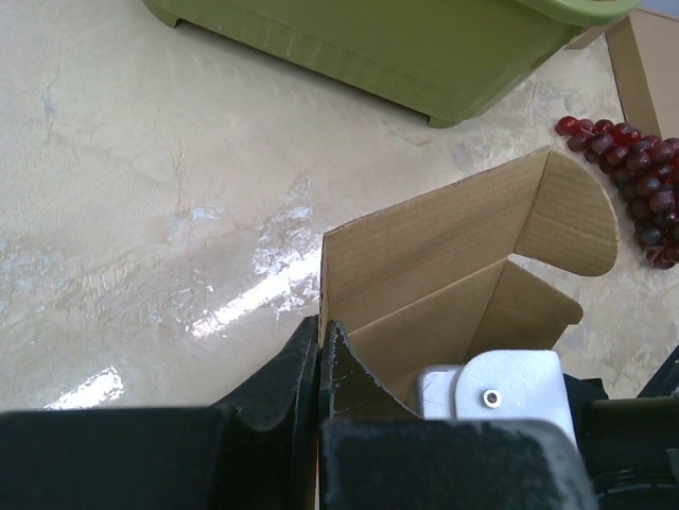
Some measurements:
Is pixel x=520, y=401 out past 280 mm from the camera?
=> no
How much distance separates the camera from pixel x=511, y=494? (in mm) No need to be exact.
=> 29 mm
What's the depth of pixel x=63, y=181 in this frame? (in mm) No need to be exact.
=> 286 mm
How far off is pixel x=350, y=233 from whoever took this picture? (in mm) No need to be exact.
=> 137 mm
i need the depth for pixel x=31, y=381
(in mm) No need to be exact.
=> 251 mm
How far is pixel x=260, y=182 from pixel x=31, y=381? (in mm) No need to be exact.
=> 201 mm
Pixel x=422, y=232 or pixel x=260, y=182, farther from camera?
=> pixel x=260, y=182
